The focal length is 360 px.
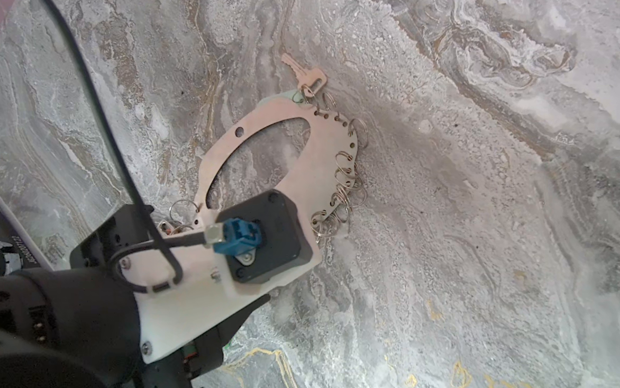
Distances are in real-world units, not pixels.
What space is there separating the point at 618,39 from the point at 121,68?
1.489ft

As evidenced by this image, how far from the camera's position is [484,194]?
0.230 metres

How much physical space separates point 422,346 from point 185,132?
28.0cm

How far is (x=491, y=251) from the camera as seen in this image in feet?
0.728

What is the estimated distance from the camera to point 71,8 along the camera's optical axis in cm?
48.4

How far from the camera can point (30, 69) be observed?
0.497 metres

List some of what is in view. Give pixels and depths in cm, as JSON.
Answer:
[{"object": "bare brass-coloured key", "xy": [305, 72], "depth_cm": 31.8}]

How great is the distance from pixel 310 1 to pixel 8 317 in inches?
11.36

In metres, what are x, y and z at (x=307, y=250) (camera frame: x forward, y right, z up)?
(0.164, 0.001, -0.024)

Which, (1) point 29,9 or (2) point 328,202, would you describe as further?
(1) point 29,9

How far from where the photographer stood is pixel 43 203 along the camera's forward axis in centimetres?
44.4

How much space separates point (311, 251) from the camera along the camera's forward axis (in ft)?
0.544

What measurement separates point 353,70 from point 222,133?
132 mm

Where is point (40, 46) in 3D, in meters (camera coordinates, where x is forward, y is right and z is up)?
(0.497, -0.305, 0.160)

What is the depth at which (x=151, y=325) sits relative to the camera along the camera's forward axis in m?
0.189

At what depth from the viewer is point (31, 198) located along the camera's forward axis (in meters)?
0.455

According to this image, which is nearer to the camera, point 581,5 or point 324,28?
point 581,5

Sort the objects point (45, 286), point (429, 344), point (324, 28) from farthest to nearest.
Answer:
point (324, 28) > point (429, 344) > point (45, 286)
